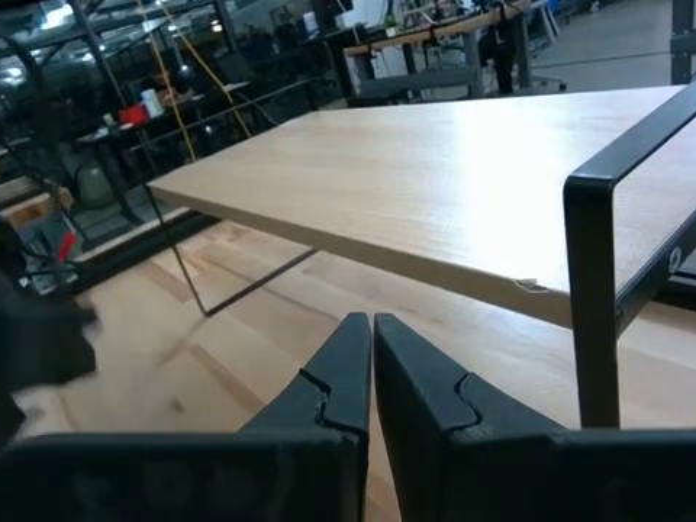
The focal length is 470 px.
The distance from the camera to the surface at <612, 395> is 5.1in.
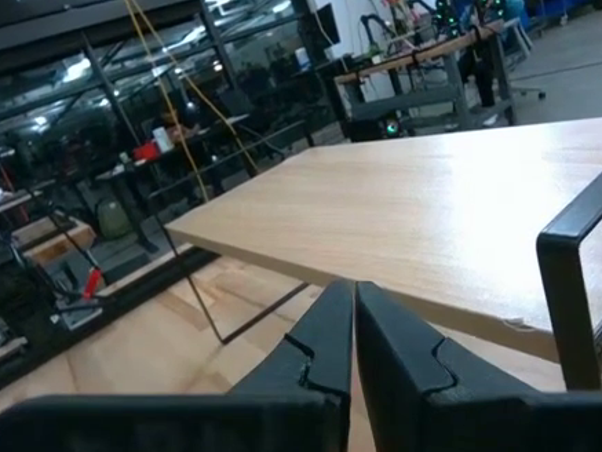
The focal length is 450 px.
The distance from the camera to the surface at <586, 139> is 9.8in.
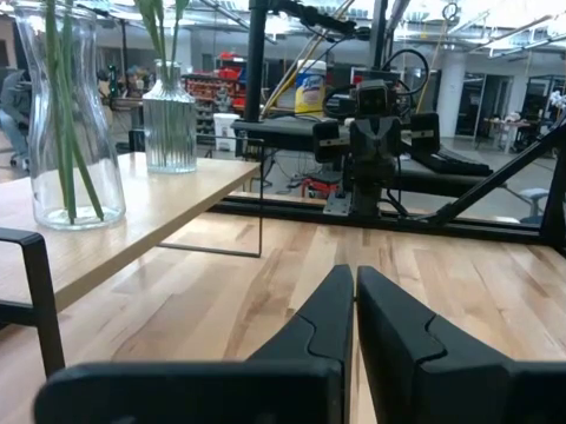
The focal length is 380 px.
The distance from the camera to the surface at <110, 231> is 11.4in.
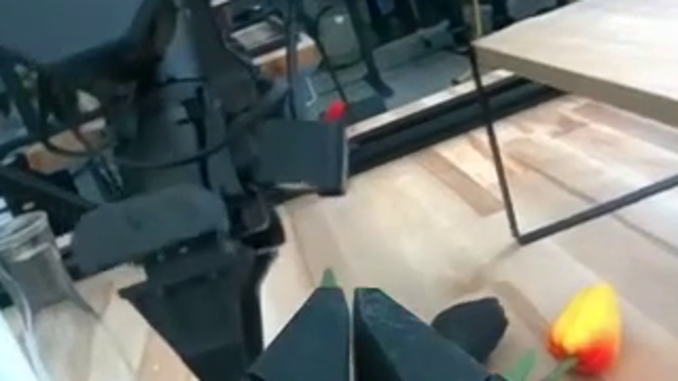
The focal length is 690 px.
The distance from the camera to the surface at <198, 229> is 10.3in.
